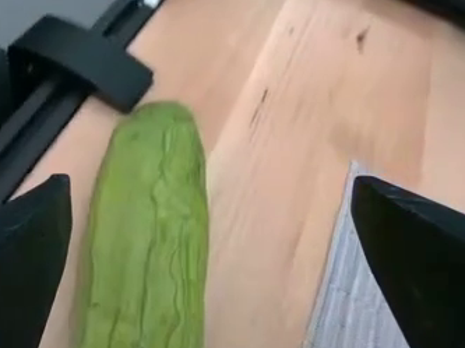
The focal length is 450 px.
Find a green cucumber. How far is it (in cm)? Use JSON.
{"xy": [141, 288], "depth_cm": 12.0}
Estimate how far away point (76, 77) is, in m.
0.20
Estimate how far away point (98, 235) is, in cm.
12.9
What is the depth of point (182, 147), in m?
0.15
